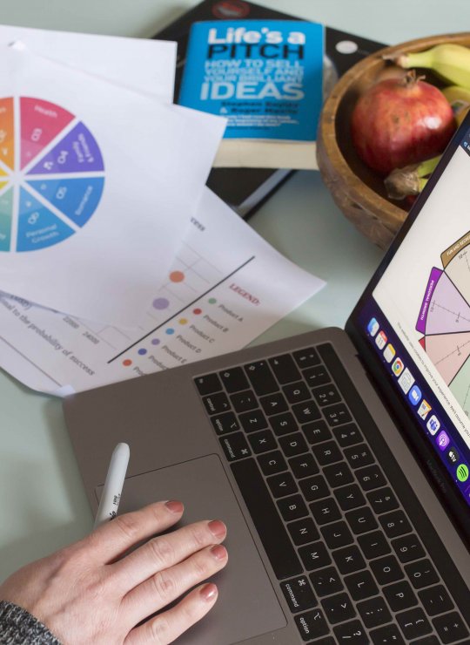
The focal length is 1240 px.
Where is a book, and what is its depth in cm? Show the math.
Position in the image: (258, 89)
Opposite edges: (225, 21), (297, 167)
Apparent size = √((297 - 225)² + (167 - 21)²) = 163 px
Physical size ≈ 15.3 cm
Distance = focal length · physical size / apparent size = 1240 · 15.3 / 163 = 116.4 cm
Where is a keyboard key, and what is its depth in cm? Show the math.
Position in the image: (266, 519)
Opposite edges: (240, 461), (291, 577)
Apparent size = √((291 - 240)² + (577 - 461)²) = 127 px
Physical size ≈ 9.2 cm
Distance = focal length · physical size / apparent size = 1240 · 9.2 / 127 = 89.8 cm
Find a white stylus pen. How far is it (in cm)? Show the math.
Position in the image: (113, 485)
Opposite edges: (96, 527), (124, 444)
Apparent size = √((124 - 96)² + (527 - 444)²) = 88 px
Physical size ≈ 6.4 cm
Distance = focal length · physical size / apparent size = 1240 · 6.4 / 88 = 90.2 cm
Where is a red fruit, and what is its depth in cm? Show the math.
Position in the image: (400, 123)
Opposite edges: (353, 143), (448, 104)
Apparent size = √((448 - 353)² + (143 - 104)²) = 103 px
Physical size ≈ 8.5 cm
Distance = focal length · physical size / apparent size = 1240 · 8.5 / 103 = 102.3 cm
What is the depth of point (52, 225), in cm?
106.9
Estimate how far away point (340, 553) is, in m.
0.888
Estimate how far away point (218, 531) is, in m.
0.889
